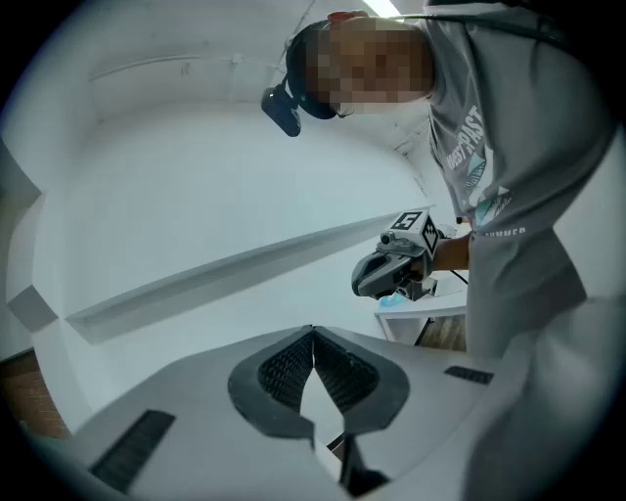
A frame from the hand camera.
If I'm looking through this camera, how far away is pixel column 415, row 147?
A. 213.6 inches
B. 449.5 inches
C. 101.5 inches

C

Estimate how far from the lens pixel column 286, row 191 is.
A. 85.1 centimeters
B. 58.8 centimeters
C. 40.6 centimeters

A

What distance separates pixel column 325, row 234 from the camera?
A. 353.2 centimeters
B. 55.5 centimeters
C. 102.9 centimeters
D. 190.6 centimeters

C

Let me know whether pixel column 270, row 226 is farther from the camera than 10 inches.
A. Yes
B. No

A

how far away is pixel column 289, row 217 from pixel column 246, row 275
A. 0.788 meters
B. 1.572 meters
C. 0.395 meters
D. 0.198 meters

C

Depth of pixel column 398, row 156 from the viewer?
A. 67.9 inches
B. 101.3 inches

B

